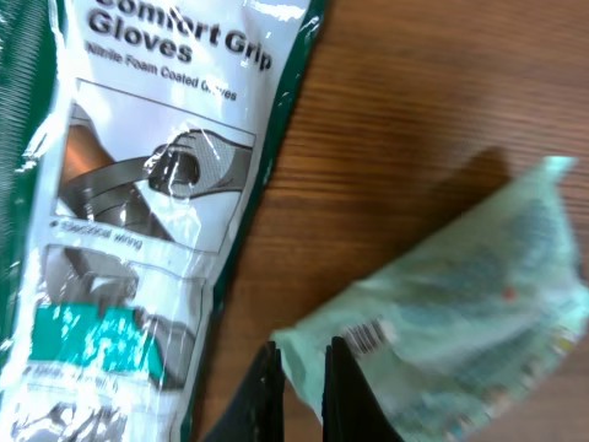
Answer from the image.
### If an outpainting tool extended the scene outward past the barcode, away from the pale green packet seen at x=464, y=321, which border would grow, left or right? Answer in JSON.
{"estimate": "left"}

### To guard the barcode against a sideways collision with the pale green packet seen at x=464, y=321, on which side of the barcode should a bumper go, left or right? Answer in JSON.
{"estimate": "right"}

